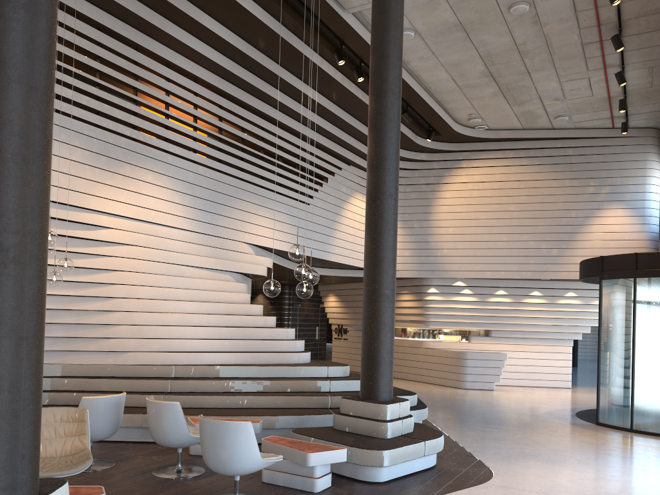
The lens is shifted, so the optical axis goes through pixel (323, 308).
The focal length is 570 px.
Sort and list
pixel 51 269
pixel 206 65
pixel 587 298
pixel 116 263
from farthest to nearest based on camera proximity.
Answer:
1. pixel 587 298
2. pixel 206 65
3. pixel 116 263
4. pixel 51 269

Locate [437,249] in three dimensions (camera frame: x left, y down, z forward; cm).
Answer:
(-284, -149, 1416)

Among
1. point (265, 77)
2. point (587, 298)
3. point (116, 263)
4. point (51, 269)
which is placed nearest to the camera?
point (51, 269)

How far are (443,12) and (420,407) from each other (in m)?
5.77

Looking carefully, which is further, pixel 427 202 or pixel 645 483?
pixel 427 202

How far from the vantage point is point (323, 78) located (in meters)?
9.87

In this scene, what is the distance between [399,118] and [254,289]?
13990 millimetres

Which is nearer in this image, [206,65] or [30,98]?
[30,98]

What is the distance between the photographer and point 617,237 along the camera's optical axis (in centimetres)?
1293

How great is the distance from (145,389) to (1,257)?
5.24 m

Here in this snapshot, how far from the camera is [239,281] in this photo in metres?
9.77

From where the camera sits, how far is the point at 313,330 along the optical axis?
19171 mm

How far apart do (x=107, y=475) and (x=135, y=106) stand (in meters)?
4.86

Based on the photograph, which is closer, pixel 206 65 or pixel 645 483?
pixel 645 483

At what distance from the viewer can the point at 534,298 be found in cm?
1428

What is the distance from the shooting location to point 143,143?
792cm

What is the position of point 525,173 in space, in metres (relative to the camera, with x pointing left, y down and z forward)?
(-4.82, -3.24, 13.55)

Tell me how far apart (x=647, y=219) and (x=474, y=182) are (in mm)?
3905

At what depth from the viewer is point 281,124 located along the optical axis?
10.7 metres

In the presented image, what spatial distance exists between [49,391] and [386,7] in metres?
6.26

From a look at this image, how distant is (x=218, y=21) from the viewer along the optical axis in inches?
317

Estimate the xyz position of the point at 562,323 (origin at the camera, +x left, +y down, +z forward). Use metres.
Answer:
(-6.09, 0.36, 14.47)

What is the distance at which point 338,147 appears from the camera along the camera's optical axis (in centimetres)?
1238
